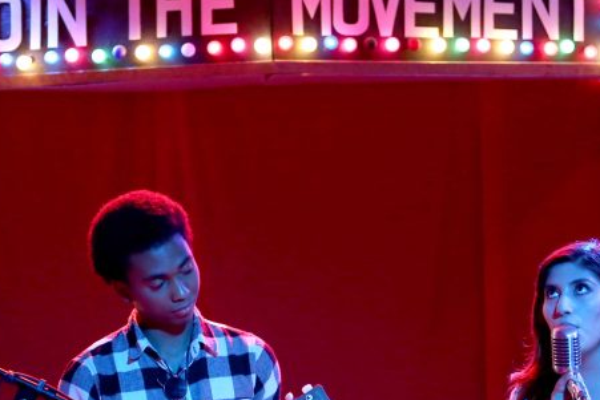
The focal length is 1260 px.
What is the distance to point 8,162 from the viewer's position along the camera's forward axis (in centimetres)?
479

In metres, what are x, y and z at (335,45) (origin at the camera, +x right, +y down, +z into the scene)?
(0.13, -0.54, 4.48)

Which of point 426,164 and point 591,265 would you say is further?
point 426,164

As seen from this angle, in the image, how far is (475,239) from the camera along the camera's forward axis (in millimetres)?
4697

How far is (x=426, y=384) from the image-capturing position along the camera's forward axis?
4675 mm

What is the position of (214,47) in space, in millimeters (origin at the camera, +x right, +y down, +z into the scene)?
(-301, -540, 4484)

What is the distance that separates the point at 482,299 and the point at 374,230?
48cm

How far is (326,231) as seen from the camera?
4.74 m

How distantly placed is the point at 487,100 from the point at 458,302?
0.76m

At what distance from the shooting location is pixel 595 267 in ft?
9.74

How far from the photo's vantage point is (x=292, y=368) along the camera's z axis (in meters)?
4.70

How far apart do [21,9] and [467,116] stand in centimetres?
168

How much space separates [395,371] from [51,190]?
4.84 feet

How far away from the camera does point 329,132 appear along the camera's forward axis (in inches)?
187

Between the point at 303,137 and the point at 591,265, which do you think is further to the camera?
the point at 303,137

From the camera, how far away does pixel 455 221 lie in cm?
471

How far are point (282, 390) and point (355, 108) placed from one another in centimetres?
109

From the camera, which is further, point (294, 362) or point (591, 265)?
point (294, 362)

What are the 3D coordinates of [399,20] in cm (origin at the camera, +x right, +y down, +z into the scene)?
(36, -64, 453)

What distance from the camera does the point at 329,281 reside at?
473 centimetres

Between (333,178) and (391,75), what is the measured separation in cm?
48
